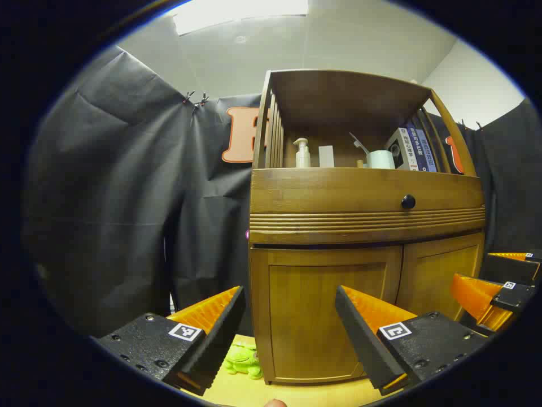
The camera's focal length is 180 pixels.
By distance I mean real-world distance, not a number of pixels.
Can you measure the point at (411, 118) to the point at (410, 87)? Straight line: 0.183m.
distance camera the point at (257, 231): The camera is 0.303m from the point at (257, 231).
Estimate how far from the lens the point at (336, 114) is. The point at (336, 114) sits about 0.597m away.
